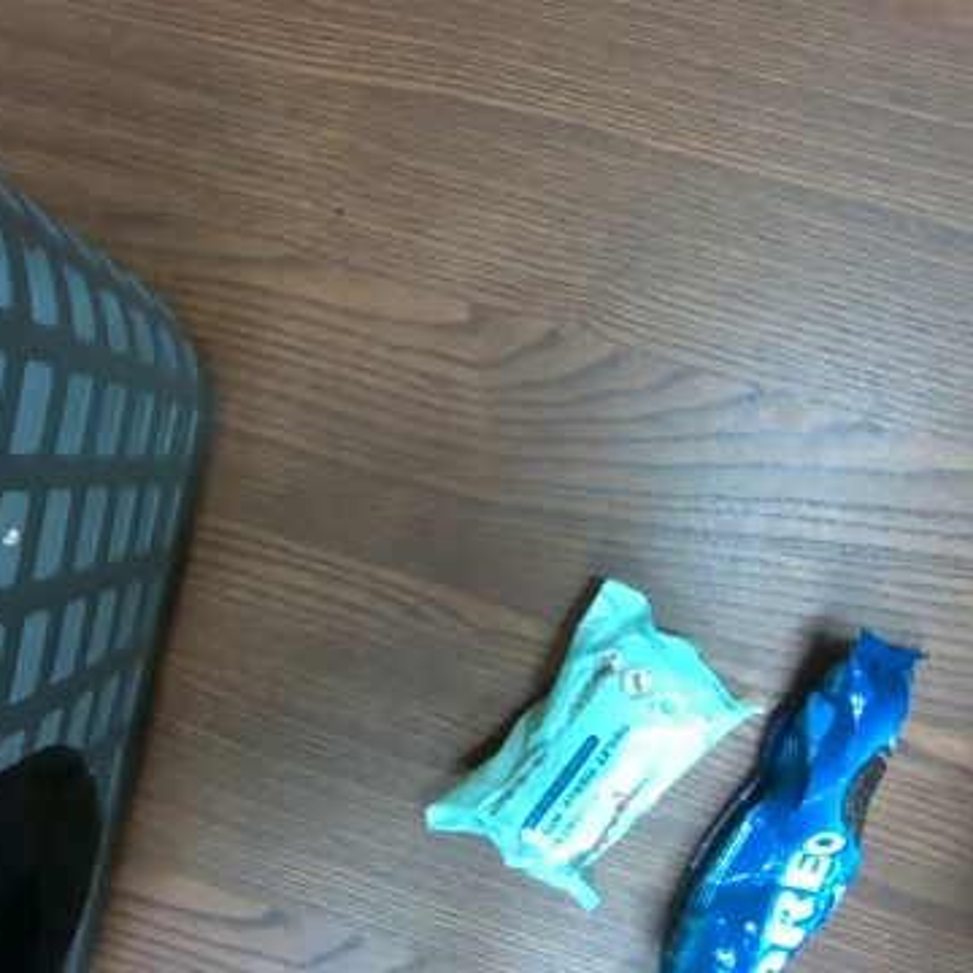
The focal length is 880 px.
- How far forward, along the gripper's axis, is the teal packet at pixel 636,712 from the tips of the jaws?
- ~21.0 cm.
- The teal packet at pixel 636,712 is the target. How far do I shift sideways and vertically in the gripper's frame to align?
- Right: 3.6 cm, down: 16.6 cm.
